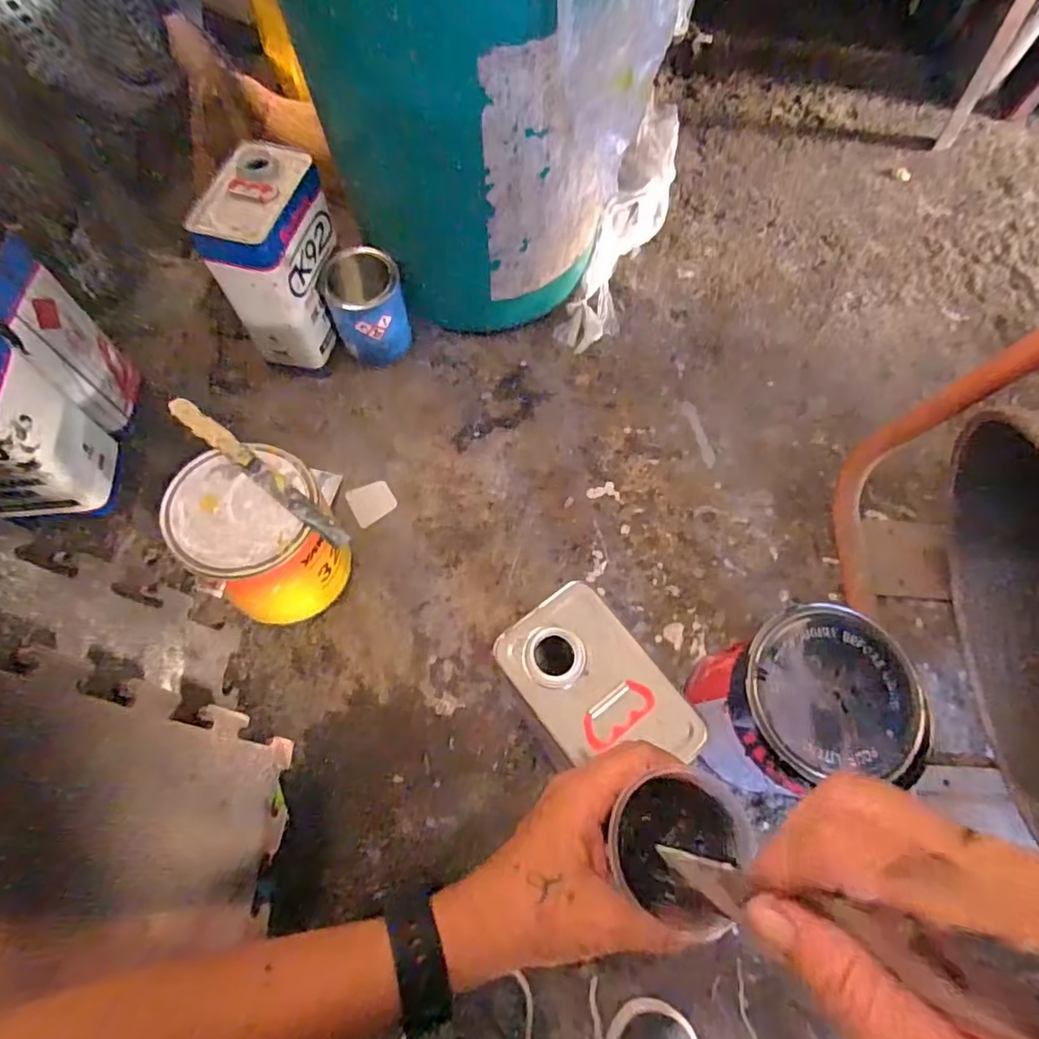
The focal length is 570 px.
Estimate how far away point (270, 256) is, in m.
0.739
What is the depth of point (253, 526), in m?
0.602
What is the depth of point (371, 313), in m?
0.774
